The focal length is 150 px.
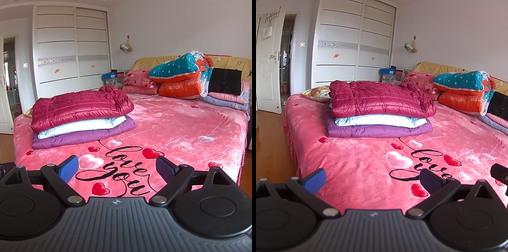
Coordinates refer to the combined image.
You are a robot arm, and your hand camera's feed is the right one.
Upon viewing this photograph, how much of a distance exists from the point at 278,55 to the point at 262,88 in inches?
26.39

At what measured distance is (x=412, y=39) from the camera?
2283 millimetres

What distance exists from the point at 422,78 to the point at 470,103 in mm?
740

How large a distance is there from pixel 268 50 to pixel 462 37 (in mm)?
2933

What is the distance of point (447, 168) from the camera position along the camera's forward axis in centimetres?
45.1

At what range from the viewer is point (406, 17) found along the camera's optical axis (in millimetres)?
2243

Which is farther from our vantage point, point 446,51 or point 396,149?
point 446,51

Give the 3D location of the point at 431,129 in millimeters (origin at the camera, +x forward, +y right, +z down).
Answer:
(674, 239, 17)

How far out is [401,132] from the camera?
0.605 meters

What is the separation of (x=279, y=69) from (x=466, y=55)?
2.759 metres

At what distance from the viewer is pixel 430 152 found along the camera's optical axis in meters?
0.530

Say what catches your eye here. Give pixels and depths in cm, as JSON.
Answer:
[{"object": "bed", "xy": [355, 166], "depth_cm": 39.1}, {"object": "red quilted jacket", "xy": [380, 100], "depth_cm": 54.8}, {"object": "pale blue coat", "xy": [380, 122], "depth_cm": 57.1}]

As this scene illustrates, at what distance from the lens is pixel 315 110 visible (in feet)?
2.506

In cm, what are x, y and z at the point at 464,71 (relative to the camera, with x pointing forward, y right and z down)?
(166.4, 113.8, -77.0)

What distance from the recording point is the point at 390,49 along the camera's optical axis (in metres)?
2.665

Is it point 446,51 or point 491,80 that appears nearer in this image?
point 491,80

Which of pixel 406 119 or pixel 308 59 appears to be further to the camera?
pixel 308 59

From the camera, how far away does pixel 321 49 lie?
1953 mm
